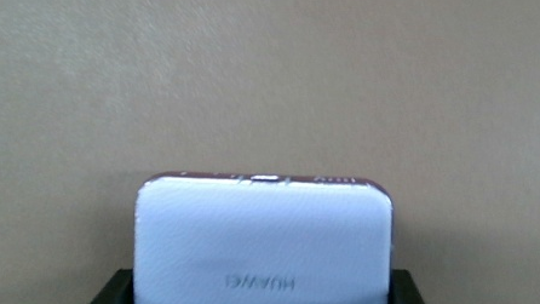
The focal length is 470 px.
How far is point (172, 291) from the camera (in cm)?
13.0
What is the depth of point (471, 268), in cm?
16.6
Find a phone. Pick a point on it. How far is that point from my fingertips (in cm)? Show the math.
Where the fingertips would meet: at (263, 285), depth ≈ 16.4 cm
Phone: at (260, 271), depth ≈ 13.0 cm
Forward = object depth - fingertip depth = 13.0 - 16.4 = -3.4 cm
Right of the fingertips ≈ 0.1 cm
Down from the fingertips ≈ -1.7 cm
Straight-line distance = √(forward² + right² + down²) = √((-3.4)² + 0.1² + (-1.7)²) = 3.8 cm
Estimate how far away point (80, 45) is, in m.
0.159
